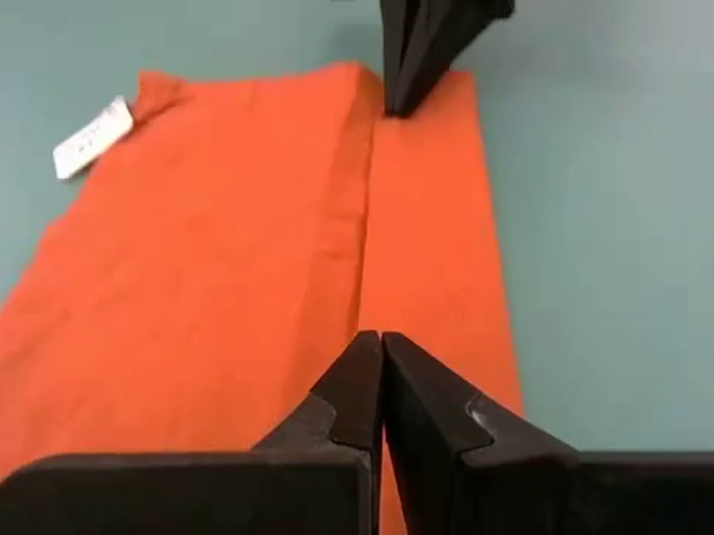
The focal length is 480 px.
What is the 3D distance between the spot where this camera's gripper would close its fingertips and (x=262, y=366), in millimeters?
94

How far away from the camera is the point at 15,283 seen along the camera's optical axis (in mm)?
227

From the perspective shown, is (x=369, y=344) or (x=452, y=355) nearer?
(x=369, y=344)

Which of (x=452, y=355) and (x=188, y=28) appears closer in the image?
(x=452, y=355)

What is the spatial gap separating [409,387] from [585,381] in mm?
133

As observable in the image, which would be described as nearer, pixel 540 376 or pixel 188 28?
pixel 540 376

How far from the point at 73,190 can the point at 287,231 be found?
0.447 ft

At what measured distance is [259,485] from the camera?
3.5 centimetres

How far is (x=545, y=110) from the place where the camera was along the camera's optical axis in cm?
27.4

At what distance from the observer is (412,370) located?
3.32 inches

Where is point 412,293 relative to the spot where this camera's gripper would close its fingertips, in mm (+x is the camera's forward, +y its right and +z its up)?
(98, 19, 9)

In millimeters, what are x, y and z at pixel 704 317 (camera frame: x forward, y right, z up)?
(199, 140, -20)

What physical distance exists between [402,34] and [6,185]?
0.791 feet

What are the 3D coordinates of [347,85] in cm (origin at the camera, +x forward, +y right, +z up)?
(28.2, -0.6, 10.7)

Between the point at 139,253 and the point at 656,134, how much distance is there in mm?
272

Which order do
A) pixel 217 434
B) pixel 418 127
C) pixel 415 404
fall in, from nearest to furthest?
pixel 415 404 → pixel 217 434 → pixel 418 127

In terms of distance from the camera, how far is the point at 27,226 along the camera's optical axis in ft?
0.820

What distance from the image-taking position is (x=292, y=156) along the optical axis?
0.259 m

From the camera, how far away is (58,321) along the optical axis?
209 millimetres

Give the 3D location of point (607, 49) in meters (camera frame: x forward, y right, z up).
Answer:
(0.292, 0.149, 0.130)

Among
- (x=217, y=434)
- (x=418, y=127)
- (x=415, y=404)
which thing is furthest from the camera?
(x=418, y=127)

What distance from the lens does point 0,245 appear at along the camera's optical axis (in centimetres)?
24.2

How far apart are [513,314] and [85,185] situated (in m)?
0.237

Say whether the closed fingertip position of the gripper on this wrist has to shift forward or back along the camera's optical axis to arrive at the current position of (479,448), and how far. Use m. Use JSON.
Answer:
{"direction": "back", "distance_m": 0.050}

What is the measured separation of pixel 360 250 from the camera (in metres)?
0.221

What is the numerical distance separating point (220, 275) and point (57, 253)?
0.091 m

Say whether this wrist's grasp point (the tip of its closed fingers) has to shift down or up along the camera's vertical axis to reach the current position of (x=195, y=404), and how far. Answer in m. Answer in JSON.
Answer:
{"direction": "down", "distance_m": 0.034}
